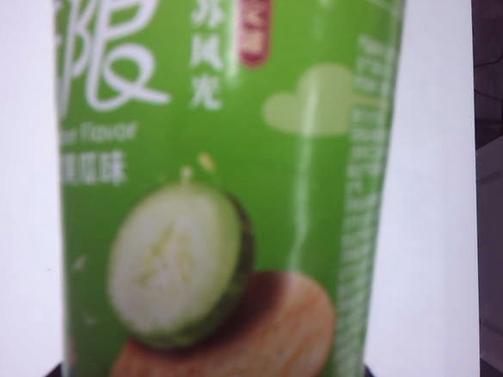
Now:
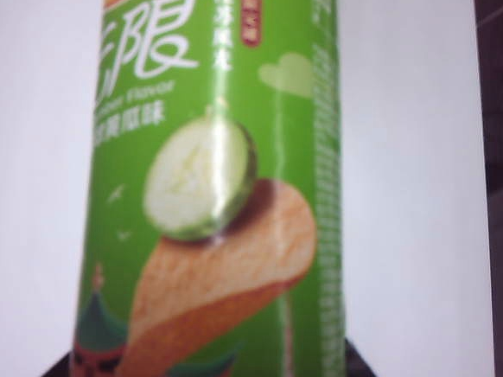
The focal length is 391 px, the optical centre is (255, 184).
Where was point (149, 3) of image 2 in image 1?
moved
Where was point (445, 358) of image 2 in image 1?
[427, 315]
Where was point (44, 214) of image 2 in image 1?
[6, 173]
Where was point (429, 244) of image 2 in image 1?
[414, 201]
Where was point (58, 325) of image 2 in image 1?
[26, 289]
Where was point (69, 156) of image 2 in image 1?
[31, 110]
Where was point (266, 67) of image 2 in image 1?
moved
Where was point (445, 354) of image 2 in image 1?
[427, 312]
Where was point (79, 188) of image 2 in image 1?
[44, 145]
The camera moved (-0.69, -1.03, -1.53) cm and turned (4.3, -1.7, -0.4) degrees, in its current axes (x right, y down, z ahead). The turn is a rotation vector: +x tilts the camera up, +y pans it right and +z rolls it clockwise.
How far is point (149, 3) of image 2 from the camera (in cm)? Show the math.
Match in image 1: it moved, so can't triangulate
Estimated depth ≈ 8.0 cm
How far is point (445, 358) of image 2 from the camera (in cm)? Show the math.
Match in image 1: (427, 315)
Lens distortion: small
Without the rotation = (427, 315) rotated by (-4.3, 1.7, 0.4) degrees = (445, 352)
Disparity in y = 352 − 358 = -6 px, too small to triangulate
Estimated depth ≈ 27.2 cm
